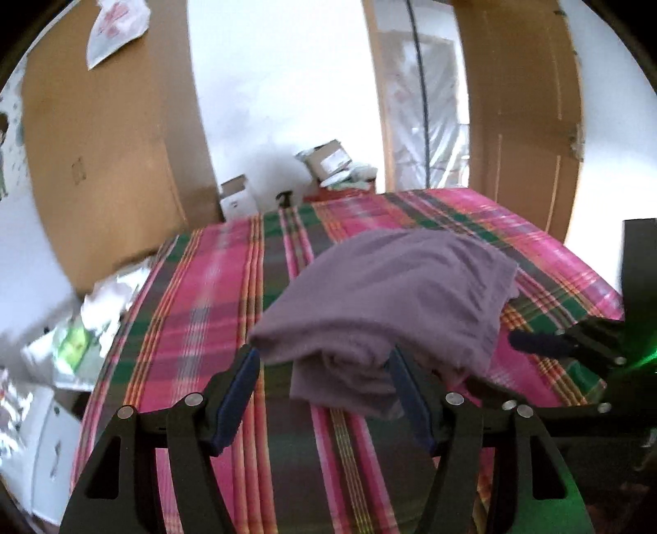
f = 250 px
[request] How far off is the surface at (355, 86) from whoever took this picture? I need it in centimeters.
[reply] 105.4
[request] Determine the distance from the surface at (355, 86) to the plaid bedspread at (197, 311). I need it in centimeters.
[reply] 136.6
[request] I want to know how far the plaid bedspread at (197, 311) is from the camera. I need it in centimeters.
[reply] 29.7
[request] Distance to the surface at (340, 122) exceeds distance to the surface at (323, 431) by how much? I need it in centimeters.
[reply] 100.7
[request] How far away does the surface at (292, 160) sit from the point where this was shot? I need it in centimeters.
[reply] 125.9
